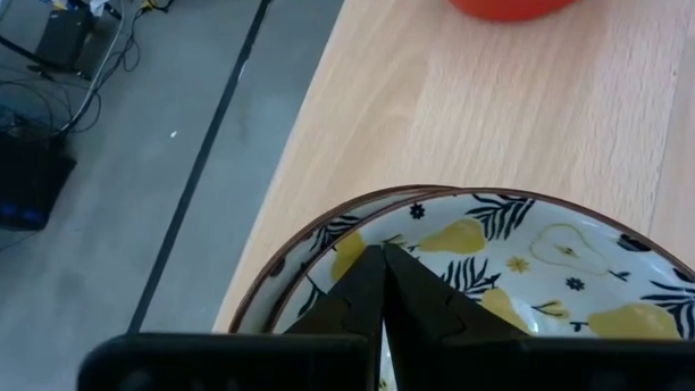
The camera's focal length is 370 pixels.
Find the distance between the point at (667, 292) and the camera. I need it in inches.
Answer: 3.6 in
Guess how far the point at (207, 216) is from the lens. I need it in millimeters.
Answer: 1594 mm
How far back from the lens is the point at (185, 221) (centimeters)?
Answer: 163.6 cm
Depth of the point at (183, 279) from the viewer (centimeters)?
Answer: 152.8 cm
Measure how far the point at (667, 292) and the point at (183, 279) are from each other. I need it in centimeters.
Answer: 165.9 cm
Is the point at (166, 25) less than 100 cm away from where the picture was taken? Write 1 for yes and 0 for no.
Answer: 0
